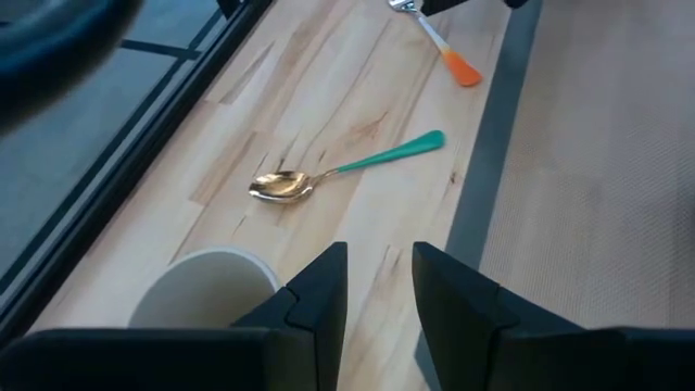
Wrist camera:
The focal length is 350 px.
Question: Does pixel (543, 222) appear closer to the camera than the white cup at (205, 288) in this picture? Answer yes or no.
Answer: No

Question: How much more distant than pixel (510, 318) is pixel (310, 223) (inches)?
Answer: 9.2 in

Question: Let me know the depth of pixel (381, 247). Measure in inches.
Answer: 10.6 in

Question: Which one is less deep in the scene, pixel (456, 159) or pixel (565, 268)?
Answer: Pixel (565, 268)

Question: What is the distance between the camera and pixel (609, 100) (inches)?
Answer: 11.1 in

Question: Could you work out the distance between pixel (310, 223) and the white cup at (205, 288) (inches)?
Answer: 4.7 in

